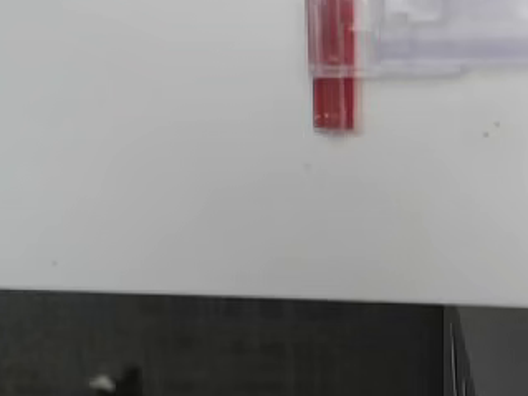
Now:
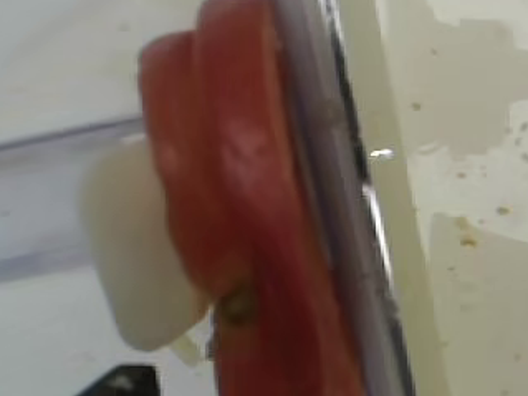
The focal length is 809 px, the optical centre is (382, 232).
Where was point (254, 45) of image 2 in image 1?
out of view
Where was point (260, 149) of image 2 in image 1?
out of view
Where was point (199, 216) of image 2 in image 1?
out of view
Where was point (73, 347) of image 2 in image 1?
out of view
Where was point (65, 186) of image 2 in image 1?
out of view
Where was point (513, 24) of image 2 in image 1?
out of view
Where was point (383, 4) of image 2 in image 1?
out of view
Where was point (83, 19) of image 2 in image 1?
out of view
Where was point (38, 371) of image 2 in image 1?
out of view
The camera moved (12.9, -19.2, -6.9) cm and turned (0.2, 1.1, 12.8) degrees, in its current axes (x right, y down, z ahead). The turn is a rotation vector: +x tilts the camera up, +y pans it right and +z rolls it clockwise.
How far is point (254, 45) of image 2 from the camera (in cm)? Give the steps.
In image 1: out of view, so can't triangulate
Depth by eye ≈ 14.3 cm
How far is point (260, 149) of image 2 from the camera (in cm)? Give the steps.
In image 1: out of view, so can't triangulate
Depth by eye ≈ 13.8 cm
